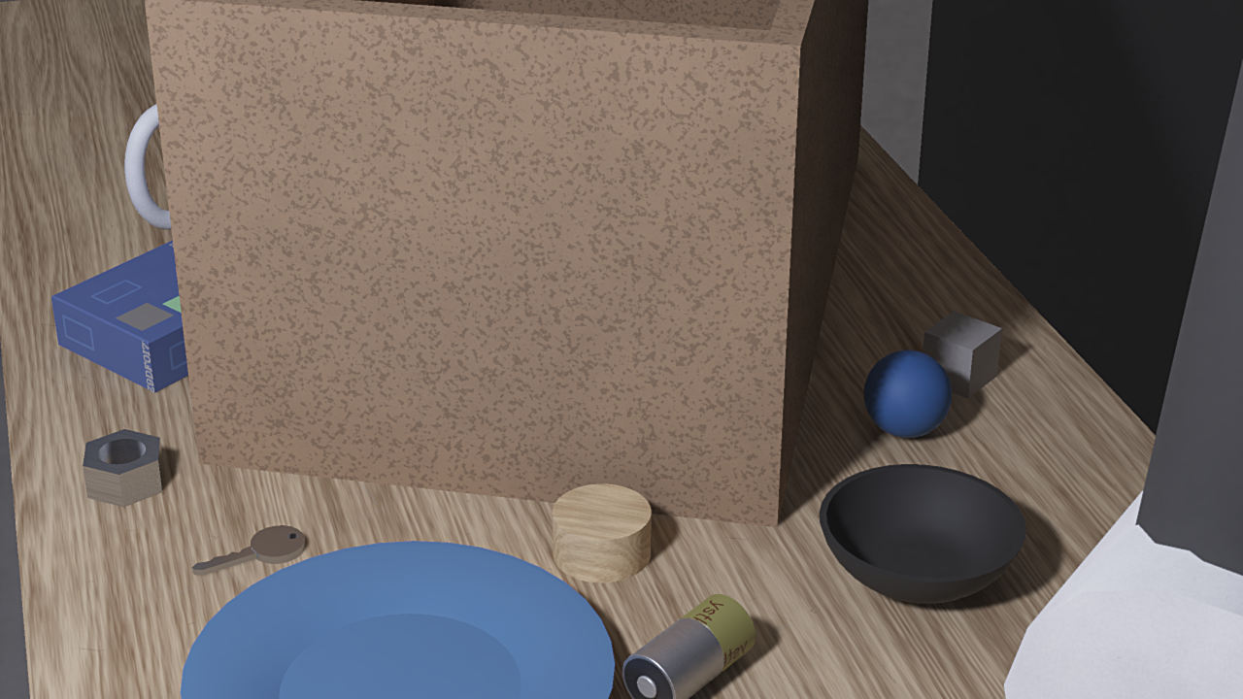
I need to know which is nearer the camera, pixel column 104, row 420 or the battery @ column 690, row 650.
=> the battery @ column 690, row 650
Check whether the distance from the camera to the cylinder @ column 601, row 533 exceeds 400 mm. Answer yes or no.
=> yes
What's the range from the camera to pixel column 739, row 227, in mm?
=> 835 mm
what is distance between the cylinder @ column 601, row 533 and the cube @ column 964, row 351
(Unit: mm)
=> 221 mm
Please compute the straight-line distance between pixel column 739, row 227 and the battery @ column 690, row 650. (Unit: mm)
=> 168 mm
How far is pixel column 908, row 479 located from the ball @ column 907, row 393, in mm?
=> 56 mm
Estimate how far from the lens the ball @ column 907, row 393 is. (Unit: mm)
=> 940 mm
